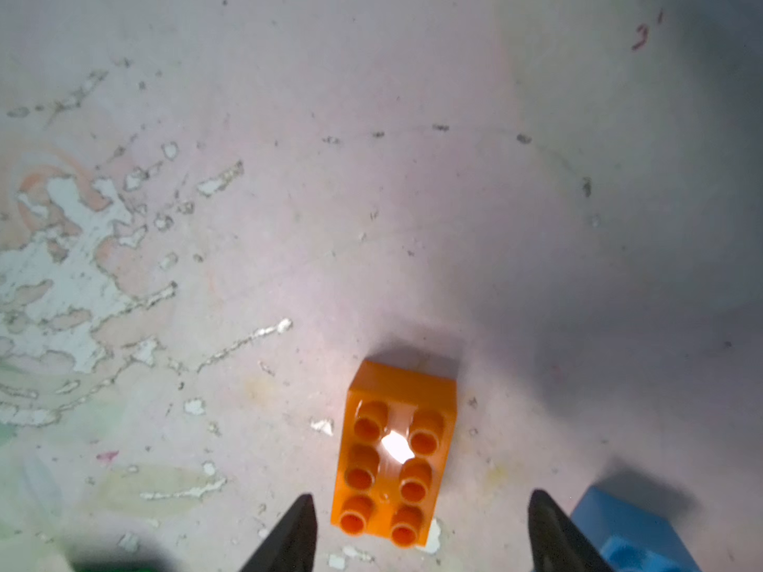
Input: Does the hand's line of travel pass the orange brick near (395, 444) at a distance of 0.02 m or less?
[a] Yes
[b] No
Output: a
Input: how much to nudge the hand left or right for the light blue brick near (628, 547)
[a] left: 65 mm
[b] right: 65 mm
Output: b
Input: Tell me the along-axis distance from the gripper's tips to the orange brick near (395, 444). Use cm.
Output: 1.4 cm
